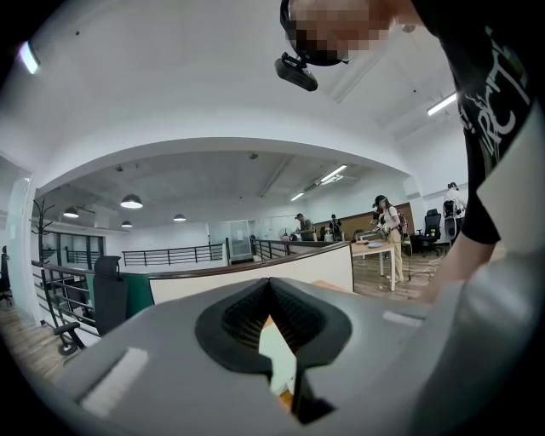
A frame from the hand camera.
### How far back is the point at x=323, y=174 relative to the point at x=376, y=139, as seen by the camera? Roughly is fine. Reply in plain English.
About 2.8 m further away.

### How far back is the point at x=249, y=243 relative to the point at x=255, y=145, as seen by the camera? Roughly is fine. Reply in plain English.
About 4.9 m further away.

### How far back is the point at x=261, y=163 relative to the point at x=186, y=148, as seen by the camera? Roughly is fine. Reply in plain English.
About 2.7 m further away.

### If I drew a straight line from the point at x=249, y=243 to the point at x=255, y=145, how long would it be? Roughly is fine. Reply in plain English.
Around 5.4 m, point to point.

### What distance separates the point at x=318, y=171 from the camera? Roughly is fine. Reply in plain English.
It's about 4.6 m away.

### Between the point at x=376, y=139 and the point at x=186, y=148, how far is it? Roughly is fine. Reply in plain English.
My estimate is 3.3 m.

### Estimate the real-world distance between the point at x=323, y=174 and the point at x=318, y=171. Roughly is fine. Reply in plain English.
0.3 m or so.

